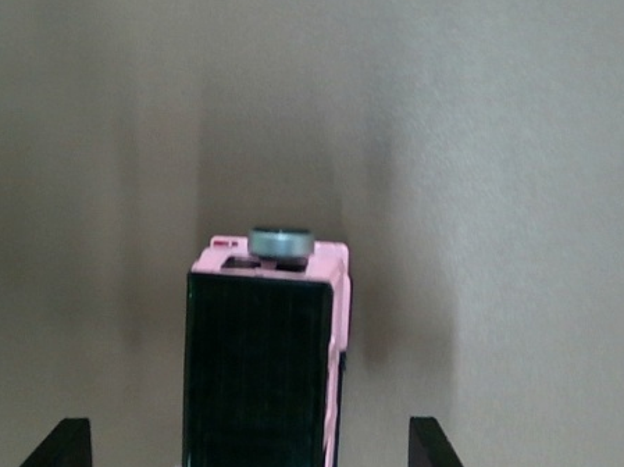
(1) What's the range from the camera to the pink jeep toy seen at column 260, row 406 (mm)? Roughly is fine. Just the number.
Solution: 142
(2) Find the gripper displacement, left-right and up-down in the camera view, that aligns it with the pink jeep toy seen at column 260, row 406. Measure in mm. Roughly is fine. Just the number. Positive means right and up.
Solution: 4, 16
